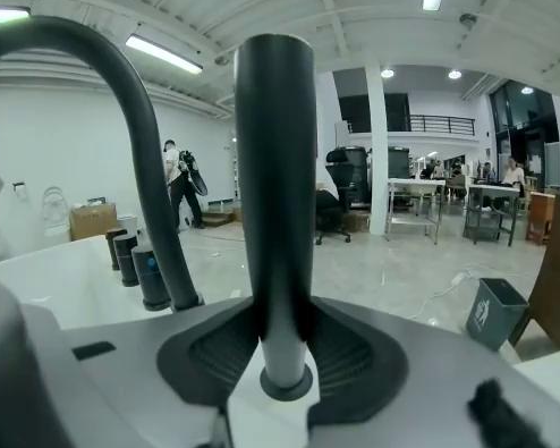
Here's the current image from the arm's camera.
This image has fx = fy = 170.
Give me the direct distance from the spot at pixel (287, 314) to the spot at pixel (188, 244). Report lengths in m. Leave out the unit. 2.57
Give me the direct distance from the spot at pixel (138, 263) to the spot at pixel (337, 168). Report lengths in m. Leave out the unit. 2.54
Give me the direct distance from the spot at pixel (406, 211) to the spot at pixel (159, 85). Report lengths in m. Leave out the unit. 5.02
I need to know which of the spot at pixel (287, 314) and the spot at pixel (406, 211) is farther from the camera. spot at pixel (406, 211)
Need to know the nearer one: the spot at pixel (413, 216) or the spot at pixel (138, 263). spot at pixel (138, 263)
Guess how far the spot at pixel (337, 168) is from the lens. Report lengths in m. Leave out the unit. 2.35
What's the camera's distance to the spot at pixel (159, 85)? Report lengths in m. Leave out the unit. 2.26
